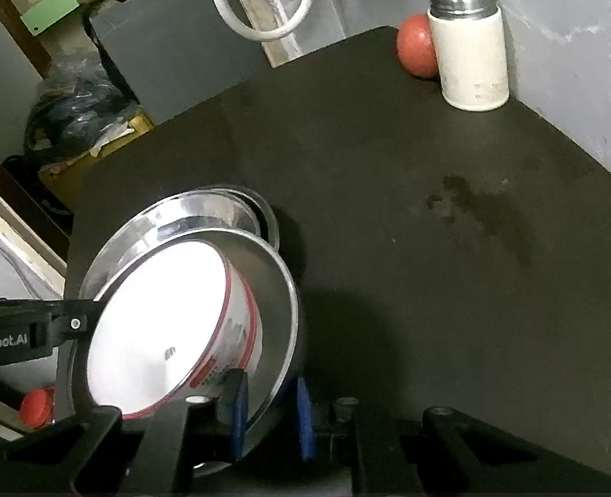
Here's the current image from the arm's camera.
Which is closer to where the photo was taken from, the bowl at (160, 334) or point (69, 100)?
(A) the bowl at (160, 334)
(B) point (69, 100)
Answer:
A
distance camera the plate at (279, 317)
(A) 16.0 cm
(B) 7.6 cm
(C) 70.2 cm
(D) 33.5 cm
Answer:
A
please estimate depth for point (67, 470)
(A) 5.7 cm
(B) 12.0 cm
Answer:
A
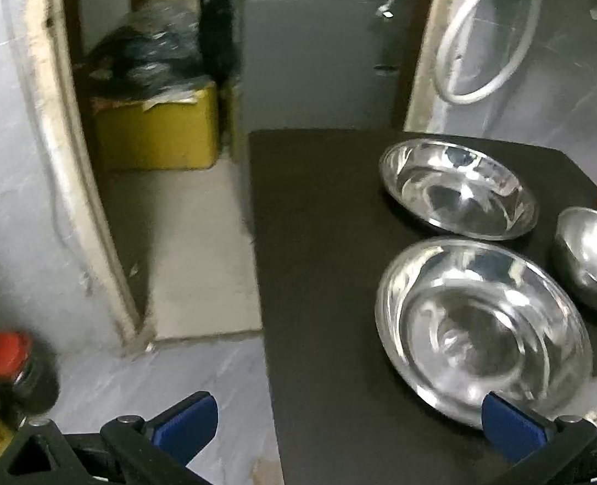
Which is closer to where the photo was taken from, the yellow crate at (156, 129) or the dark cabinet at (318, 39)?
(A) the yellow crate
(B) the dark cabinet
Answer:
B
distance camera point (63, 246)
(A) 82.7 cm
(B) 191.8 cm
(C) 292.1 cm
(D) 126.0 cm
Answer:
A
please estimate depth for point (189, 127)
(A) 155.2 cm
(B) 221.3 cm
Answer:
A
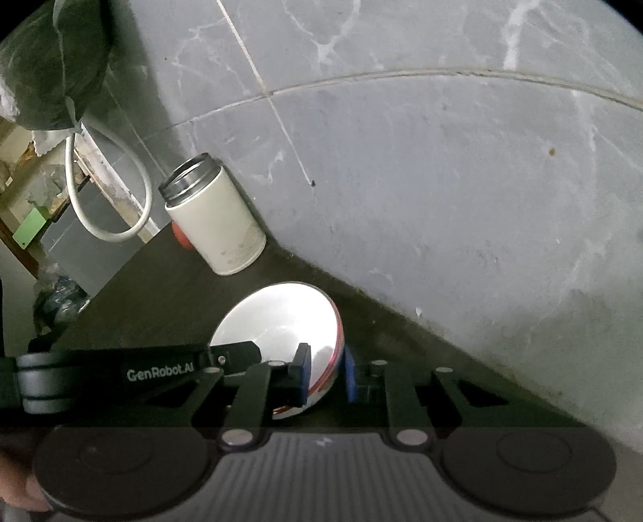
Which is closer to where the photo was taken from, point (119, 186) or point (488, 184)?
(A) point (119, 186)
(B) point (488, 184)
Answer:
B
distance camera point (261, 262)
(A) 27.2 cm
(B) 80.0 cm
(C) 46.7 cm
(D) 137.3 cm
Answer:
A
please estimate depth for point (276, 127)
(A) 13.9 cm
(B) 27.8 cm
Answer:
A
